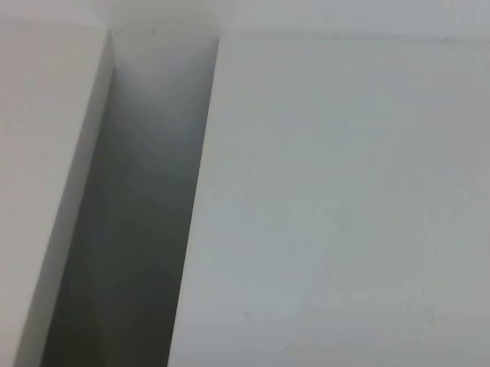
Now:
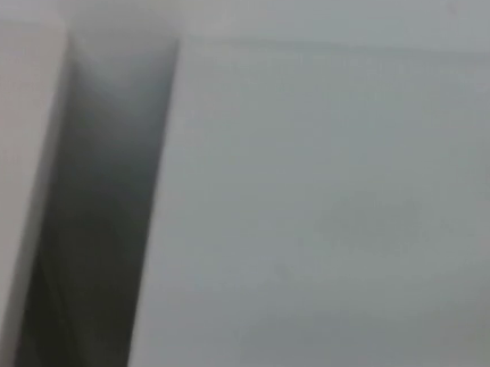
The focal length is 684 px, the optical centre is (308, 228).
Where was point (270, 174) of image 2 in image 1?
[317, 140]
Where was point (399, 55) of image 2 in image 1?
[441, 42]
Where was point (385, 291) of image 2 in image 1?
[453, 239]
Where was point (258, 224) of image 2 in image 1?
[308, 182]
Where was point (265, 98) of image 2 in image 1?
[307, 79]
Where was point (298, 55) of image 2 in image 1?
[338, 45]
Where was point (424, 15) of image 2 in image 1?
out of view
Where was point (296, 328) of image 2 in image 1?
[357, 274]
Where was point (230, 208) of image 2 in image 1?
[277, 169]
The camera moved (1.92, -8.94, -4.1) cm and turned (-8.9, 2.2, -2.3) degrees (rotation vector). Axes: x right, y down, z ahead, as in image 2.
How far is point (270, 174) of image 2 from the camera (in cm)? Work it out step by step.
Match in image 1: (317, 140)
Lens distortion: small
With the camera's turn undone = (317, 140) rotated by (8.9, -2.2, 2.3) degrees = (296, 29)
Disparity in y = 29 - 174 = -145 px
Pixels from centre = 29 - 228 = -199 px
Depth = (focal length · move down - pixels from centre · move ahead) / disparity = (684 · (-8.94) - (-199) · (-4.1)) / (-145) = (-6114.96 - 815.9) / (-145) = -6930.86 / (-145) = 47.8 cm
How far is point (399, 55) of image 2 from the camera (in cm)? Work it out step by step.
Match in image 1: (441, 42)
Lens distortion: small
With the camera's turn undone = (441, 42) rotated by (8.9, -2.2, 2.3) degrees = (430, -71)
Disparity in y = -71 - 55 = -126 px
Pixels from centre = -71 - 228 = -299 px
Depth = (focal length · move down - pixels from centre · move ahead) / disparity = (684 · (-8.94) - (-299) · (-4.1)) / (-126) = (-6114.96 - 1225.9) / (-126) = -7340.86 / (-126) = 58.3 cm
